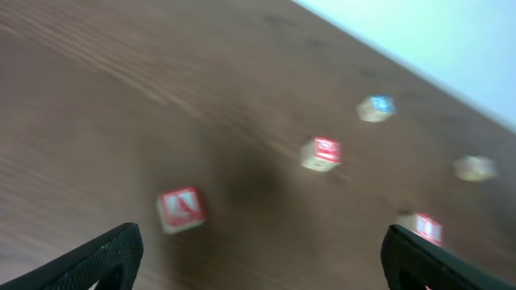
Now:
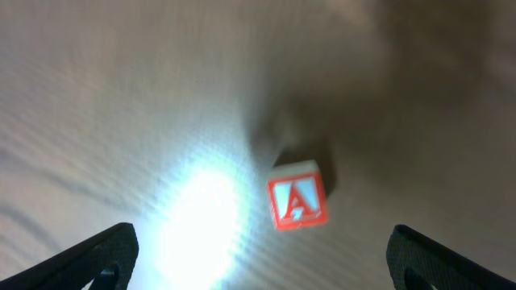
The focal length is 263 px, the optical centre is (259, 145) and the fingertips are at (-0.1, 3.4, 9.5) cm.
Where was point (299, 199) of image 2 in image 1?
[185, 205]
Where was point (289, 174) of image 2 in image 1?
[176, 192]
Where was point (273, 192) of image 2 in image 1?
[166, 201]
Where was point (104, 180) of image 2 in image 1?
out of view
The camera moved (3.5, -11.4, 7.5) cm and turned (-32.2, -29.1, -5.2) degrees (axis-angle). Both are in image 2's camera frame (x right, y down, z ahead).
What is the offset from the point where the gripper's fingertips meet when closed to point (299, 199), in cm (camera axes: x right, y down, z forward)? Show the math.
In image 1: (185, 205)
Lens distortion: small
Corrected for the turn = (185, 205) rotated by (32.2, 29.1, 5.2) degrees = (327, 49)
Disparity in y = 49 - 199 = -150 px
Pixels from centre = 49 - 145 = -96 px
Depth = (focal length * move down - pixels from centre * move ahead) / disparity = (263 * (-11.4) - (-96) * 7.5) / (-150) = (-2998.2 - (-720)) / (-150) = -2278.2 / (-150) = 15.2 cm
Right of the camera = (x - centre x) * depth / focal length = (299 - 259) * 15.2 / 263 = 2.3 cm
Down from the camera = (y - centre y) * depth / focal length = (199 - 145) * 15.2 / 263 = 3.1 cm
From the fingertips = (right, down, depth) - fingertips = (2.3, 3.1, 15.2) - (-0.1, 3.4, 9.5) = (2.4, -0.3, 5.7) cm
Is that point where the fingertips would close? no
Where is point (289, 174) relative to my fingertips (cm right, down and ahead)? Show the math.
In image 1: (176, 192)
Lens distortion: small
Corrected for the turn = (176, 192) rotated by (32.2, 29.1, 5.2) degrees = (319, 34)
Disparity in y = 34 - 174 = -140 px
Pixels from centre = 34 - 145 = -111 px
Depth = (focal length * move down - pixels from centre * move ahead) / disparity = (263 * (-11.4) - (-111) * 7.5) / (-140) = (-2998.2 - (-832.5)) / (-140) = -2165.7 / (-140) = 15.5 cm
Right of the camera = (x - centre x) * depth / focal length = (289 - 259) * 15.5 / 263 = 1.8 cm
Down from the camera = (y - centre y) * depth / focal length = (174 - 145) * 15.5 / 263 = 1.7 cm
From the fingertips = (right, down, depth) - fingertips = (1.8, 1.7, 15.5) - (-0.1, 3.4, 9.5) = (1.9, -1.7, 6.0) cm
Is that point where the fingertips would close? no
